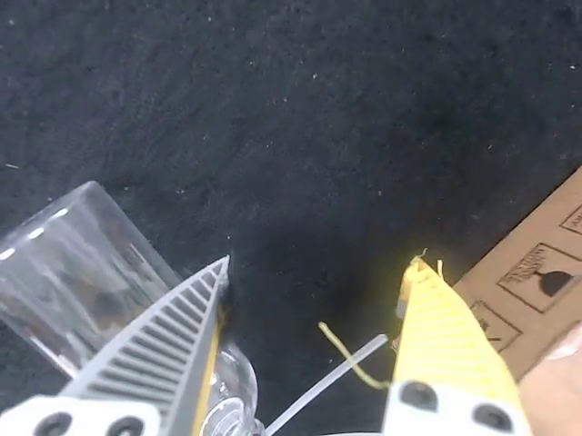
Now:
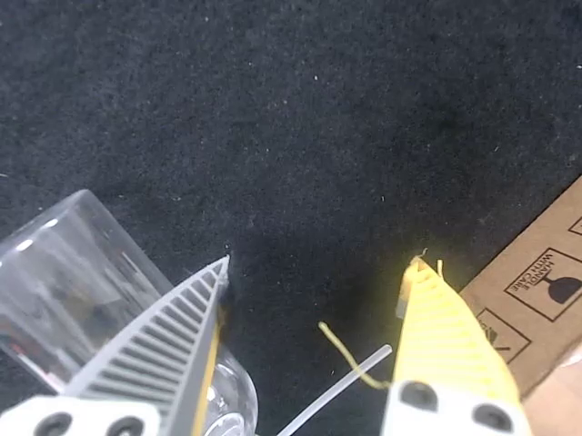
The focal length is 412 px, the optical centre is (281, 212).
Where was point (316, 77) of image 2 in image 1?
[314, 76]
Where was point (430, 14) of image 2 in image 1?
[425, 16]
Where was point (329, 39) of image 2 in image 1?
[327, 39]
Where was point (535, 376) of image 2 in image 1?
[523, 365]
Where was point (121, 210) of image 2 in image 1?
[127, 200]
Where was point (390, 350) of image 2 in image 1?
[385, 339]
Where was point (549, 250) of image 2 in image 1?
[540, 245]
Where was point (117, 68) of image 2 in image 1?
[124, 66]
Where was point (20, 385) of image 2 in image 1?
[29, 368]
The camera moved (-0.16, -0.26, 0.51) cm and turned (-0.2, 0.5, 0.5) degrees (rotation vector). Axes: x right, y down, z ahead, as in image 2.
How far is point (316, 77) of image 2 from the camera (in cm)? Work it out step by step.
Match in image 1: (314, 76)
Lens distortion: small
Corrected for the turn = (314, 76) rotated by (0.2, -0.5, -0.5) degrees = (309, 74)
Disparity in x = 309 − 316 = -7 px, too small to triangulate
Depth ≈ 13.4 cm
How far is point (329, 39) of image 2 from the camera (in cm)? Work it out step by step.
Match in image 1: (327, 39)
Lens distortion: small
Corrected for the turn = (327, 39) rotated by (0.2, -0.5, -0.5) degrees = (322, 37)
Disparity in x = 322 − 329 = -7 px, too small to triangulate
Depth ≈ 13.2 cm
